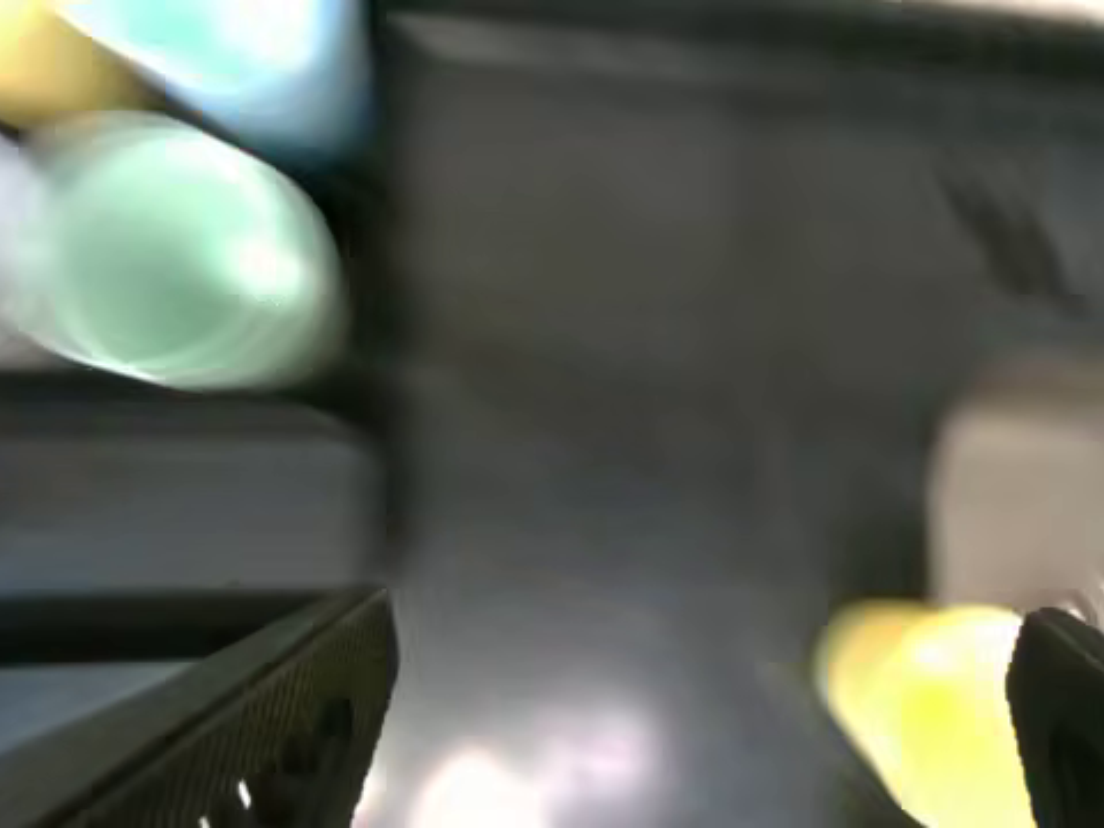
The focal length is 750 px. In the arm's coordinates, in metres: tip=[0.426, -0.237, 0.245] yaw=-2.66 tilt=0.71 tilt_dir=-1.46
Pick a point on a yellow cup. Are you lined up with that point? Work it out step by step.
Yellow cup: at (914, 658)
Going straight down, the gripper lands at: (539, 593)
Error right in the image ~ 0.119 m
Error up in the image ~ -0.016 m
Image right, in the arm's axes = (cos(yaw), sin(yaw)) = (cos(-2.66), sin(-2.66)) = (-0.886, -0.463)
Image up, in the arm's axes = (-sin(yaw), cos(yaw)) = (0.463, -0.886)
Move = error right * image right + error up * image up = 0.119 * (-0.886, -0.463) + (-0.016) * (0.463, -0.886) = (-0.113, -0.041) m
New position = tip + move = (0.426, -0.237) + (-0.113, -0.041) = (0.313, -0.278) m
Length of the move = sqrt((-0.113)**2 + (-0.041)**2) = 0.120 m
Lined up (within 0.02 m)? 0.120 >= 0.02, so no
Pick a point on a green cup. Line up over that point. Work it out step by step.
Green cup: at (171, 288)
Going straight down, the gripper lands at: (539, 593)
Error right in the image ~ -0.121 m
Error up in the image ~ 0.093 m
Image right, in the arm's axes = (cos(yaw), sin(yaw)) = (cos(-2.66), sin(-2.66)) = (-0.886, -0.463)
Image up, in the arm's axes = (-sin(yaw), cos(yaw)) = (0.463, -0.886)
Move = error right * image right + error up * image up = -0.121 * (-0.886, -0.463) + 0.093 * (0.463, -0.886) = (0.150, -0.026) m
New position = tip + move = (0.426, -0.237) + (0.150, -0.026) = (0.576, -0.263) m
Length of the move = sqrt(0.150**2 + (-0.026)**2) = 0.152 m
Already lined up (within 0.02 m)? 0.152 >= 0.02, so no
